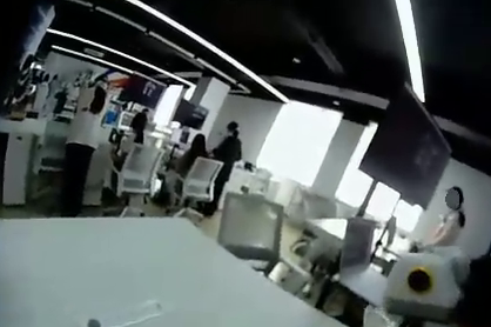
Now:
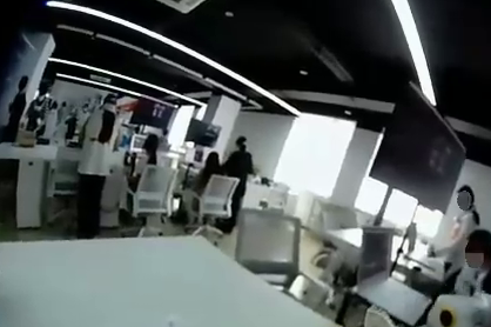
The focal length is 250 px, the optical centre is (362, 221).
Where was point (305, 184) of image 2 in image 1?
[287, 171]
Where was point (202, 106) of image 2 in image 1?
[191, 86]
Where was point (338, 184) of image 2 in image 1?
[320, 173]
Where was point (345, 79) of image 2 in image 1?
[337, 70]
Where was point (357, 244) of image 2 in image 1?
[339, 234]
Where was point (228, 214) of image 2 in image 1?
[210, 198]
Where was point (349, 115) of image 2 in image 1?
[337, 106]
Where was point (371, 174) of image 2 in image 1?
[360, 167]
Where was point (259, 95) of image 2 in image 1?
[249, 80]
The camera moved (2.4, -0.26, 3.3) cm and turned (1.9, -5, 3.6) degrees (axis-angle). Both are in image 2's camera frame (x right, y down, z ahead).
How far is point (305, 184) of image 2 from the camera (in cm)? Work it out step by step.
Match in image 1: (287, 171)
Lens distortion: small
Corrected for the turn = (287, 171) rotated by (-1.9, 5, -3.6) degrees = (308, 185)
Parallax in x = 308 − 305 = 3 px, too small to triangulate
Depth by eye ≈ 516.5 cm
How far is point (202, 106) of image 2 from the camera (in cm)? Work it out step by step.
Match in image 1: (191, 86)
Lens distortion: too large to triangulate
Depth by eye ≈ 495.7 cm
